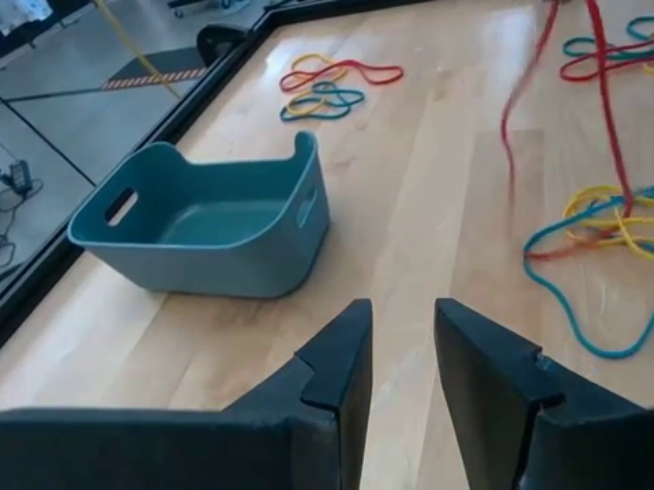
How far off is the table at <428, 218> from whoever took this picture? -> The table at <428, 218> sits about 11.1 in away.
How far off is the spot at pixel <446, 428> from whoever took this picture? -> The spot at pixel <446, 428> sits about 7.5 in away.
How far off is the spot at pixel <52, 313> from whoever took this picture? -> The spot at pixel <52, 313> sits about 13.1 in away.
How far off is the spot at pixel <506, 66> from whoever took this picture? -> The spot at pixel <506, 66> sits about 15.0 in away.
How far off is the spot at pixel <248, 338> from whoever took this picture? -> The spot at pixel <248, 338> sits about 10.3 in away.
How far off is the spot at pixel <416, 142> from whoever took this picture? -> The spot at pixel <416, 142> sits about 13.5 in away.
